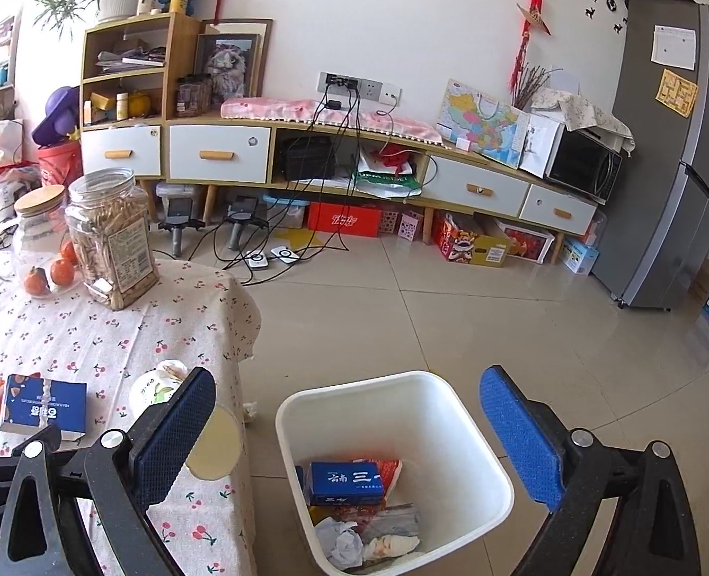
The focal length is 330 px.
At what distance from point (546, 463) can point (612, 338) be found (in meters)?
1.398

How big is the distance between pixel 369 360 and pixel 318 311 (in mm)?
203

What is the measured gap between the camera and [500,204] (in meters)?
1.221

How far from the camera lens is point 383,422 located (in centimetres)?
42.6

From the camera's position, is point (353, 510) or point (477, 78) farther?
point (477, 78)

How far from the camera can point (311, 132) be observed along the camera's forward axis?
3.423 feet

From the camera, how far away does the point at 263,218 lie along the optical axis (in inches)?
44.94

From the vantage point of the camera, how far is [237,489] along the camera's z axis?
0.211 metres

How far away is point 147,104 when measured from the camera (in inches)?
36.92

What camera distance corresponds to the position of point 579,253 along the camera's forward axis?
1.422m

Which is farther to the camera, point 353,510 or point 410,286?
point 410,286

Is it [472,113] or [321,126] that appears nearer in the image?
[321,126]

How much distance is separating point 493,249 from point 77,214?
1.325m

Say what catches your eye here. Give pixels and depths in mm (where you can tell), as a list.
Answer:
- box [42, 408]
- white trash bin [392, 469]: 467 mm
- low cabinet [349, 157]: 1155 mm

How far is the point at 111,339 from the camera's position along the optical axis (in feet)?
0.920

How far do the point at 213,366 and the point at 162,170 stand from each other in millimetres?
982

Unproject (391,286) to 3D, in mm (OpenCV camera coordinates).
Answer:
(117, -3, 1039)

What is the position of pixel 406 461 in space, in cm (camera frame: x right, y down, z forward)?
(8.4, 28.1, 47.3)
